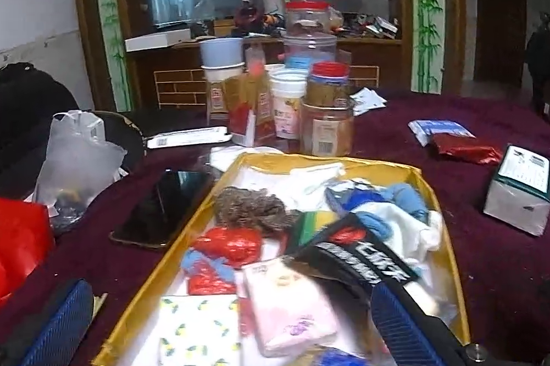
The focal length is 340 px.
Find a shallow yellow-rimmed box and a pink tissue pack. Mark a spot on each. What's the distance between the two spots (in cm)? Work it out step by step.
Shallow yellow-rimmed box: at (153, 283), depth ≈ 24.2 cm
Pink tissue pack: at (286, 309), depth ≈ 22.3 cm
Difference in the image plane ≈ 9.8 cm
Depth difference = 24.2 - 22.3 = 1.9 cm
Distance = √(difference in the image plane² + depth difference²) = √(9.8² + 1.9²) = 10.0 cm
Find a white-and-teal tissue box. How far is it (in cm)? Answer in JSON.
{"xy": [520, 195], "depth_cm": 27.6}
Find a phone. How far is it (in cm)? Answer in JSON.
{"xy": [162, 206], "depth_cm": 39.4}
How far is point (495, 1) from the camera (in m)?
3.096
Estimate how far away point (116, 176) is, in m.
1.055
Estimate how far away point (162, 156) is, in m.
0.518
